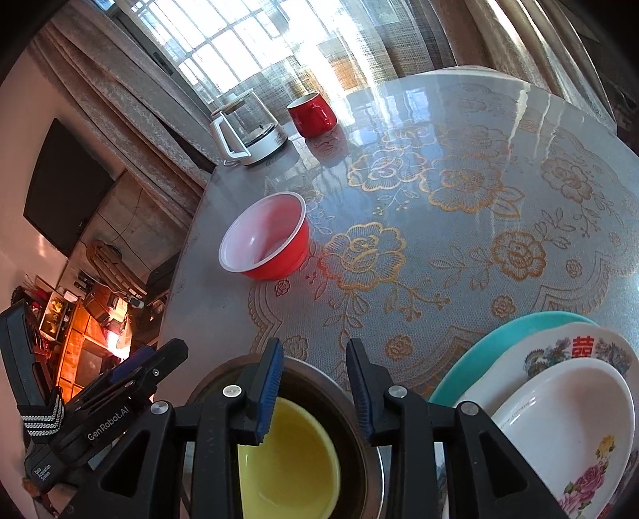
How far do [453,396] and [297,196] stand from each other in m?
0.239

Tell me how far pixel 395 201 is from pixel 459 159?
11.9 centimetres

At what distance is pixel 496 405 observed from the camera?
9.7 cm

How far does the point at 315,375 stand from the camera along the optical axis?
143 millimetres

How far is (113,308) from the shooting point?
1555mm

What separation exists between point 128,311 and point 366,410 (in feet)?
6.614

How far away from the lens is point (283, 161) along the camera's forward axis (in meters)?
0.464

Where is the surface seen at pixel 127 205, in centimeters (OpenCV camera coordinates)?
(-107.6, -42.4, 106.7)

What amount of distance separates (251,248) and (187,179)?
0.903 metres

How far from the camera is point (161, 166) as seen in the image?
85.9 centimetres

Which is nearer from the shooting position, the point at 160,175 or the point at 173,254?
the point at 160,175

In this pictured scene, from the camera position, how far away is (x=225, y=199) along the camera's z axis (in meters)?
0.495

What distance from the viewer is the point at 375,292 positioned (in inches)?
8.55

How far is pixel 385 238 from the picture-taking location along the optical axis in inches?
9.60

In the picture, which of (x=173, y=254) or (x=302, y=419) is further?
(x=173, y=254)

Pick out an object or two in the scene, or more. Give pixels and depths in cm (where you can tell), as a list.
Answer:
- floral tablecloth (459, 240): 20.3 cm
- yellow bowl (292, 459): 15.2 cm
- red bowl (268, 246)
- glass kettle (248, 128)
- white flowered plate (575, 431)
- teal plate (491, 351): 13.4 cm

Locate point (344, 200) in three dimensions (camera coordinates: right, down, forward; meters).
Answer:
(0.039, -0.102, 0.307)

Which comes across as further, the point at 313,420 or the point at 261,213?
the point at 261,213
